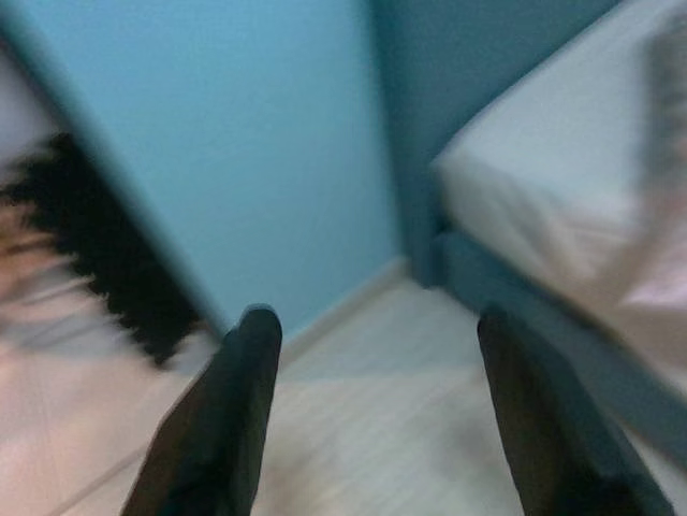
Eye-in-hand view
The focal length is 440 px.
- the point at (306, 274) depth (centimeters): 86.0
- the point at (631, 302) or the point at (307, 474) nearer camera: point at (631, 302)
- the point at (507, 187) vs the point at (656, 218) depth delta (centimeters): 11.5
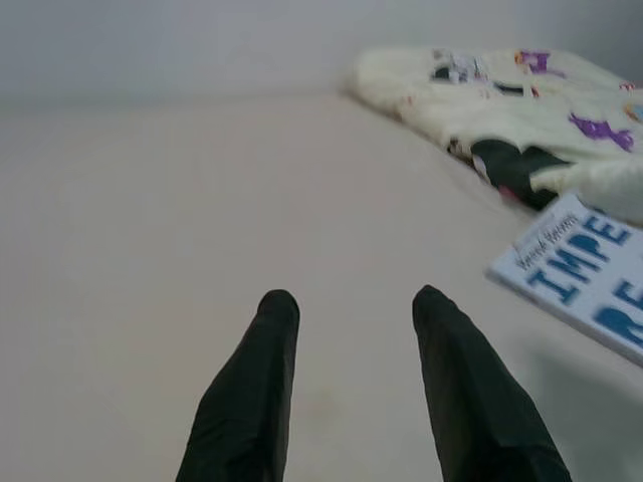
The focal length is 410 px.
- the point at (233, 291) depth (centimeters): 35.6
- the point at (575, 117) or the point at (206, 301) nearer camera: point at (206, 301)
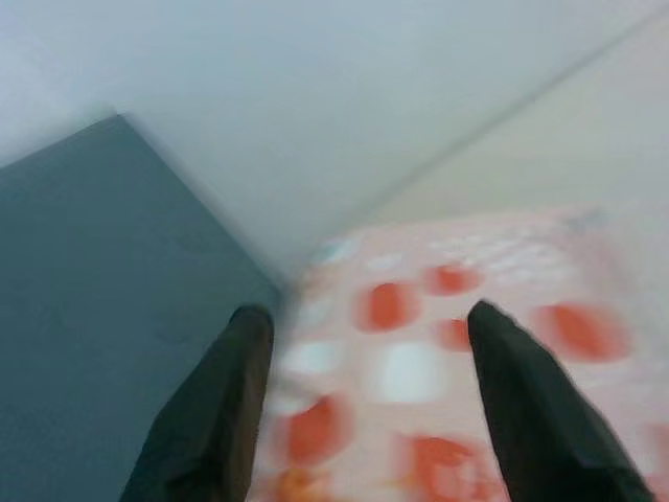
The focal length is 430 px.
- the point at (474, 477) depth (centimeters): 23.1
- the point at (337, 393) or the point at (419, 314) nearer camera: point at (337, 393)
